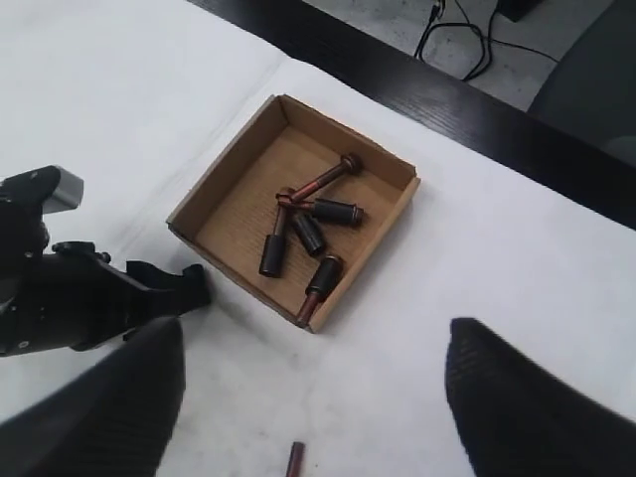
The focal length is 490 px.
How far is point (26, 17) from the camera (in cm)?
56.0
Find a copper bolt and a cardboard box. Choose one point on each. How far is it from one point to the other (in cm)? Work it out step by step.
Copper bolt: at (350, 164), depth ≈ 43.0 cm
Cardboard box: at (288, 144), depth ≈ 46.1 cm
Difference across the image ≈ 6.0 cm
Depth difference = 46.1 − 43.0 = 3.1 cm
Straight-line distance = √(difference across the image² + depth difference²) = √(6.0² + 3.1²) = 6.8 cm
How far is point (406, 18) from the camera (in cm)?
137.0
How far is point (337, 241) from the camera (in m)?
0.420
